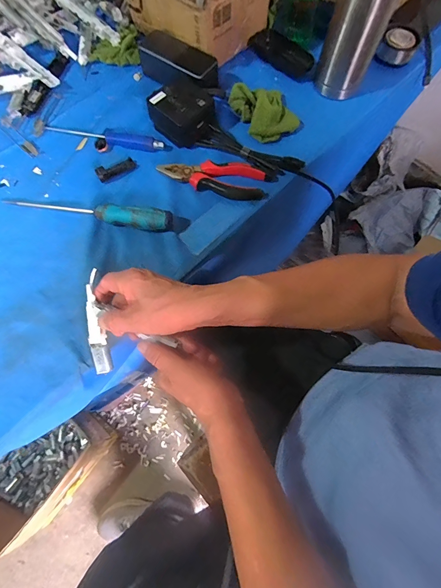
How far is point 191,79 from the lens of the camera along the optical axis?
1.566 ft

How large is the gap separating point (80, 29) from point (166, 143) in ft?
0.994

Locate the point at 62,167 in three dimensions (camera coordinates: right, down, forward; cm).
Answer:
(-23.8, -19.0, 47.5)

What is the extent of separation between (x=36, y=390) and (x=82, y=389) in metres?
0.049

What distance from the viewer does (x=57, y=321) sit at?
39.5 centimetres

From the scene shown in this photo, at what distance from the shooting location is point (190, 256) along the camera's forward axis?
16.82 inches

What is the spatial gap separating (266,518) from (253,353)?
22.6cm

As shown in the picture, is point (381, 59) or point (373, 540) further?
point (381, 59)

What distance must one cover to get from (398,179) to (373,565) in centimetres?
90.7

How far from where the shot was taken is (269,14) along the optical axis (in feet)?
1.793

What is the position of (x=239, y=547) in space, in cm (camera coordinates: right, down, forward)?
(1.7, 22.6, 28.1)

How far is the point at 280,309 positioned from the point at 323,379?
143 millimetres

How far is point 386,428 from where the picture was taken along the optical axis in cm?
30.2

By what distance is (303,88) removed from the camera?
0.532m

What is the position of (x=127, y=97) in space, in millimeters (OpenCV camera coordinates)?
(-154, -328, 524)

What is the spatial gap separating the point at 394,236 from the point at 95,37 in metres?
0.897

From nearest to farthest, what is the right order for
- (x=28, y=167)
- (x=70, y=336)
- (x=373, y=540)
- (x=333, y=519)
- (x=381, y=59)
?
(x=373, y=540) < (x=333, y=519) < (x=70, y=336) < (x=28, y=167) < (x=381, y=59)

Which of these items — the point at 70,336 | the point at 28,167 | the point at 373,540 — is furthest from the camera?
the point at 28,167

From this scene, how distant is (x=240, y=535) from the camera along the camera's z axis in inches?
11.10

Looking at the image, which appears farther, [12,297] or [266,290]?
[12,297]

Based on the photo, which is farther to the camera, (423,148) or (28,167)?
(423,148)

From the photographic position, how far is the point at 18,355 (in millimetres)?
381

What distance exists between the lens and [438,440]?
0.242m
